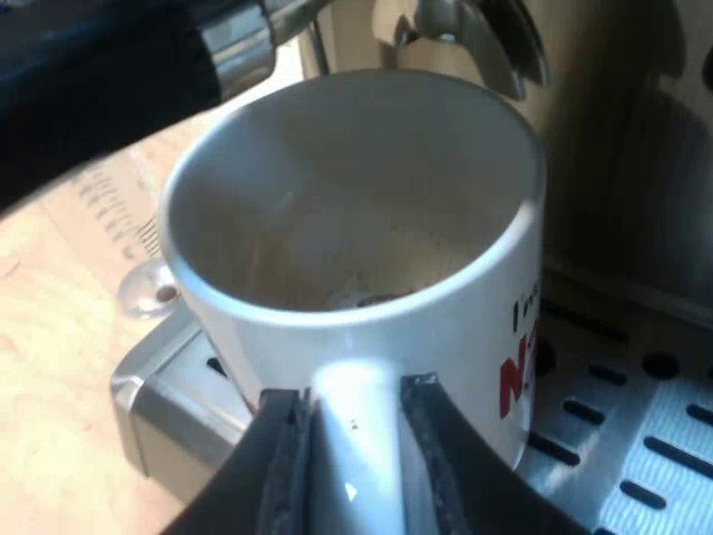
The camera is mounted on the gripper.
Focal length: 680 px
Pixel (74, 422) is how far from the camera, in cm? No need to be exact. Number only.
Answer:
30
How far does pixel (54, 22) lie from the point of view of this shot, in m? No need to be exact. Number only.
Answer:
0.10
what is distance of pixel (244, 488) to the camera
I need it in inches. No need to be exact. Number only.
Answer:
3
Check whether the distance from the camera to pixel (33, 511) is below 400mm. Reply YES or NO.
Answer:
YES
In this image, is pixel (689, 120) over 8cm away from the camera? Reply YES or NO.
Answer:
YES
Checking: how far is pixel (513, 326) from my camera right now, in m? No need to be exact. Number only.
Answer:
0.15
